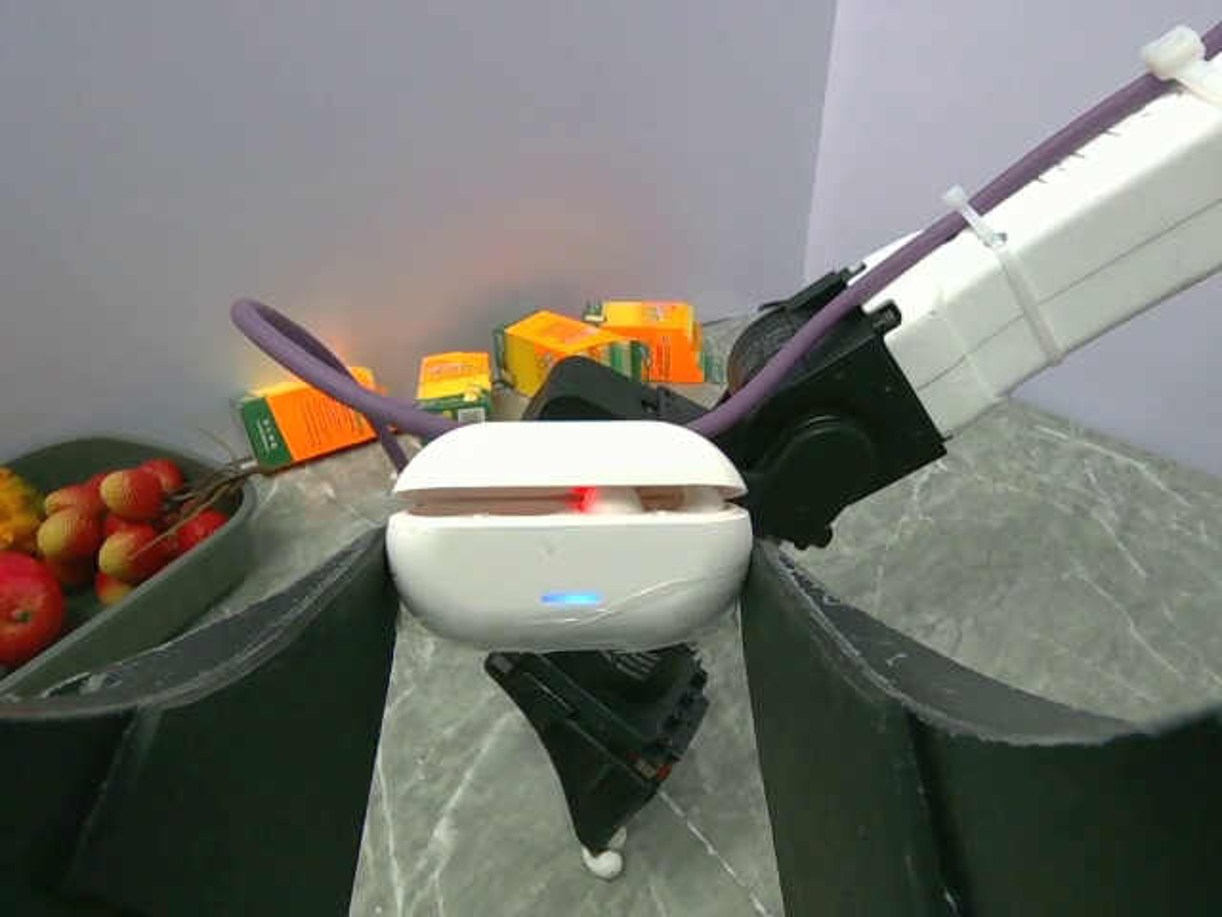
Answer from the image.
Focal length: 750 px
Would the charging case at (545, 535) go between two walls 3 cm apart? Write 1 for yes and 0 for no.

0

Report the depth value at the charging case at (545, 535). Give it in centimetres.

about 12.8 cm

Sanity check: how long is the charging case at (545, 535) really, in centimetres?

about 6.4 cm

